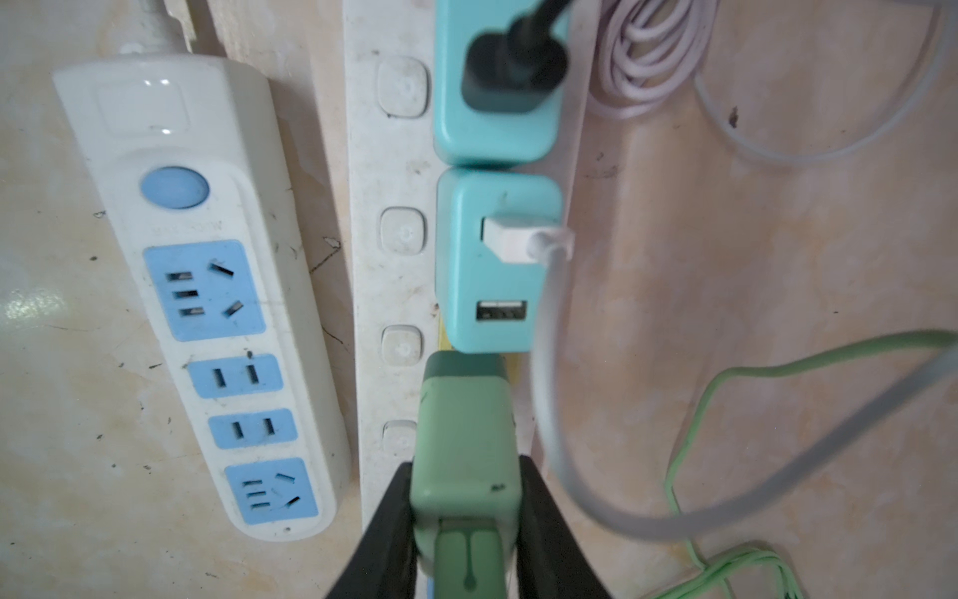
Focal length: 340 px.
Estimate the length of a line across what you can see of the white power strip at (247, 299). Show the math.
Real size ≈ 17.7 cm
Edges: (149, 54), (334, 515)
Size in pixels = √((334 - 149)² + (515 - 54)²) = 497 px
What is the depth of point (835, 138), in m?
0.150
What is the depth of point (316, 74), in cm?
12.7
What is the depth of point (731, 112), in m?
0.143
